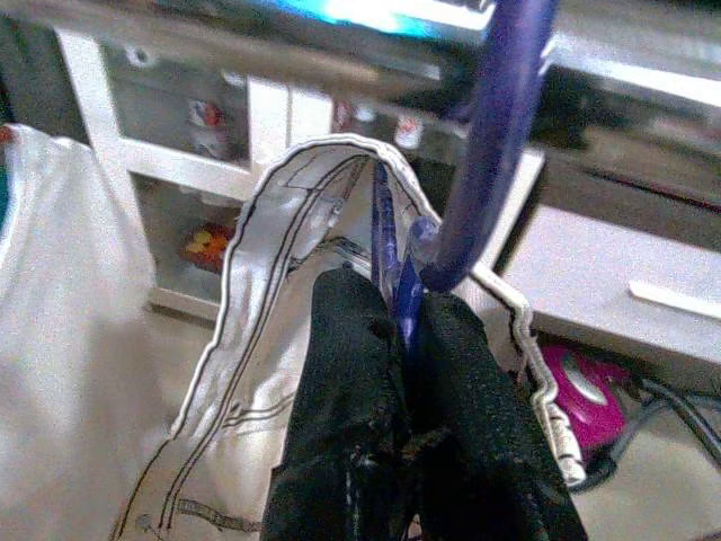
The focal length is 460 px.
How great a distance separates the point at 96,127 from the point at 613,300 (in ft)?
3.032

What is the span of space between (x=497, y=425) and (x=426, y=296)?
26mm

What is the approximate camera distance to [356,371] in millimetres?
61

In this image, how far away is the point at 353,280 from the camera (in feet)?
0.264

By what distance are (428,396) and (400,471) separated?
1.1 cm

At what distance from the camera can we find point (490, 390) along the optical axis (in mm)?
61

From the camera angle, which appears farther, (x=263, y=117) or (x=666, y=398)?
(x=666, y=398)

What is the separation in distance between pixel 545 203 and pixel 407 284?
65.0 cm

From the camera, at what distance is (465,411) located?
59 mm

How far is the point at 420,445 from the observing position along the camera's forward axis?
6.1 centimetres

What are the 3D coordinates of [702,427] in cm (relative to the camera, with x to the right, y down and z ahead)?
(79.2, 38.2, 104.8)

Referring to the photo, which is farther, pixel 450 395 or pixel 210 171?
pixel 210 171

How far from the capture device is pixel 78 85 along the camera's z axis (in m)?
0.727

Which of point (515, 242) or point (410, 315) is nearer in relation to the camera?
point (410, 315)

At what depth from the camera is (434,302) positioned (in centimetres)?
7.6

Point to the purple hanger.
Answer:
[496,147]

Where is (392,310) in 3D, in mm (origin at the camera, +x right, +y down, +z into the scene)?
(5, 8, 79)

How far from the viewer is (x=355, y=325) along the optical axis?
69 mm
